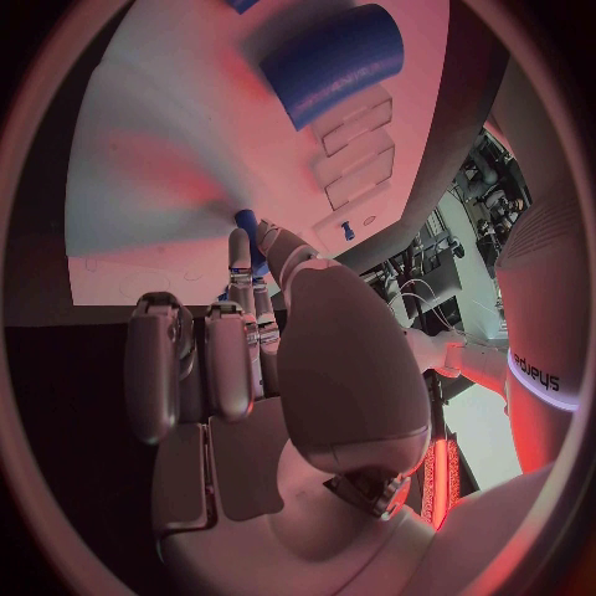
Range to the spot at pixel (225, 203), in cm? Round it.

Approximately 12 cm.

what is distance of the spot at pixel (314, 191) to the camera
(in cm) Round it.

The depth is 15 cm.

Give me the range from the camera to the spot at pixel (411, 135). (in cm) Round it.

The spot at pixel (411, 135) sits about 11 cm away.

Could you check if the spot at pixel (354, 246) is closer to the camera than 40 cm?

Yep

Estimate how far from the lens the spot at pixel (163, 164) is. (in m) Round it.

Depth: 0.07 m.

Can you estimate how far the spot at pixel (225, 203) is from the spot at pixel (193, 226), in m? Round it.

Just about 0.03 m.

